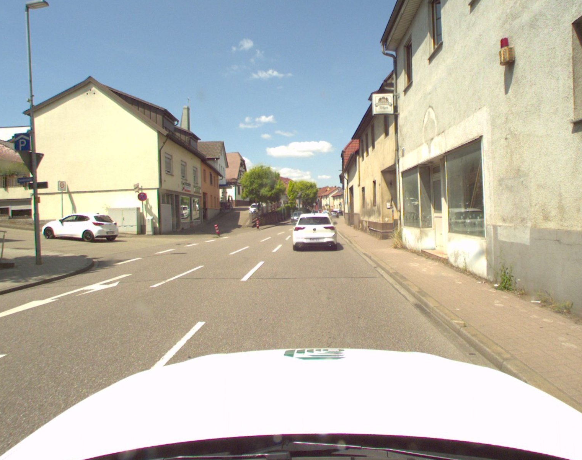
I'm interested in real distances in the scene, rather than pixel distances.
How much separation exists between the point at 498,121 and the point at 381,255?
592 centimetres

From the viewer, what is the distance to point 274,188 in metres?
44.5

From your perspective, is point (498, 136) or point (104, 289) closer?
point (498, 136)

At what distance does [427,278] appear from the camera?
725 centimetres

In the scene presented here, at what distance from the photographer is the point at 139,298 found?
21.9ft

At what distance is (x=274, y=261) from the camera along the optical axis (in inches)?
443

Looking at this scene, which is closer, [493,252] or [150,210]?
[493,252]

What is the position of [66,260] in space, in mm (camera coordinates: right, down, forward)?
(-7642, 993, 13175)

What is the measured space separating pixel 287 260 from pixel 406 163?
16.2 feet

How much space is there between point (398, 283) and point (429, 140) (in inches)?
162

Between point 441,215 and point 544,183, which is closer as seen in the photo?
point 544,183

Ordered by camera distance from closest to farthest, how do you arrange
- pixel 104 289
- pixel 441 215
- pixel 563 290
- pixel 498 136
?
1. pixel 563 290
2. pixel 498 136
3. pixel 104 289
4. pixel 441 215

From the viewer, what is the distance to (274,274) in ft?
29.9

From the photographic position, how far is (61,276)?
34.4 feet

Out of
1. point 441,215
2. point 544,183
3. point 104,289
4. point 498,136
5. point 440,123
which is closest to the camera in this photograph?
point 544,183

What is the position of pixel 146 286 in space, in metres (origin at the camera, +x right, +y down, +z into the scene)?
(-2.92, 1.12, 7.81)

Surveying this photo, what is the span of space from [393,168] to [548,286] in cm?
1093

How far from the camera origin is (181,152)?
31.2m

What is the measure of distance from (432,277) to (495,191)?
6.87 ft

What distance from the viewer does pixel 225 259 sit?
1206cm

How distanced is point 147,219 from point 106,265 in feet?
43.1

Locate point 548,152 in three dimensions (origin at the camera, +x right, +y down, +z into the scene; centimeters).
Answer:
(342, -102, 471)

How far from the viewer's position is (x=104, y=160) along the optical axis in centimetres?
2575
